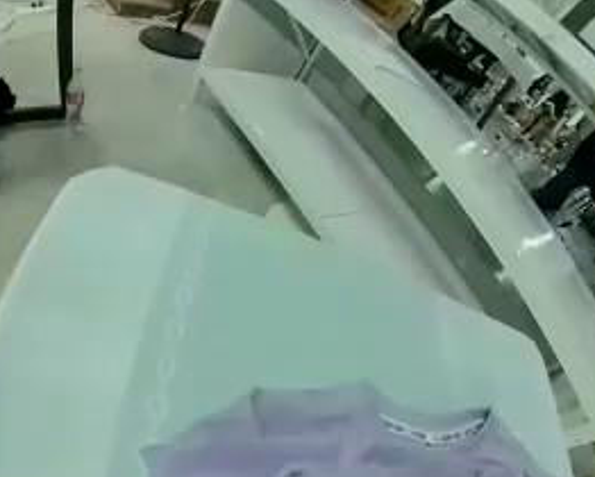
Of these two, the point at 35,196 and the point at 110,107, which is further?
the point at 110,107

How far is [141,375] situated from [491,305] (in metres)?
1.52

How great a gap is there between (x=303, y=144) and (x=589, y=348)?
128.4 centimetres

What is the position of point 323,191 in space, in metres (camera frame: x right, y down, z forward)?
(0.096, -0.177, 1.336)

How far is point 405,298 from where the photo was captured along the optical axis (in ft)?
1.14

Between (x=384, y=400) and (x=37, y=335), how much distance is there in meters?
0.25

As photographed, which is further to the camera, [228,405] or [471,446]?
[471,446]

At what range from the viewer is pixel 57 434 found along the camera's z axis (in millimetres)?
143

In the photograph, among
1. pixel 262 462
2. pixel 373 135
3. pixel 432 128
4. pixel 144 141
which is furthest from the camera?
pixel 373 135

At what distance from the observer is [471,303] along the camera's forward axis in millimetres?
1339

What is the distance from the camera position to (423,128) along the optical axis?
89.2 centimetres

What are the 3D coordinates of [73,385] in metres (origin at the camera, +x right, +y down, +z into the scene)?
(-0.129, 0.073, 0.165)

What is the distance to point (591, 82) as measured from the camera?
22.61 inches

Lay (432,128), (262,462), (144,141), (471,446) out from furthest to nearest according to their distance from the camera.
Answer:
1. (144,141)
2. (432,128)
3. (471,446)
4. (262,462)

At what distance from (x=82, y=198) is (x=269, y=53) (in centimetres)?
217.2

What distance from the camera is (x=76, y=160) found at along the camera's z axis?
1149mm

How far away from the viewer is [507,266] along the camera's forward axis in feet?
2.47

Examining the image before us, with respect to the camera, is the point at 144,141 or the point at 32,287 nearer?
the point at 32,287

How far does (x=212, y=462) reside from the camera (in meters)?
0.16

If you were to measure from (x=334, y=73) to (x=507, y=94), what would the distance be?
1.01m

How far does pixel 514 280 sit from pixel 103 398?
0.86 m

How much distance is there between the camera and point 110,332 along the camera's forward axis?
0.640ft

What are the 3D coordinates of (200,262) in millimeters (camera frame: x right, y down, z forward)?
(-73, 16, 262)
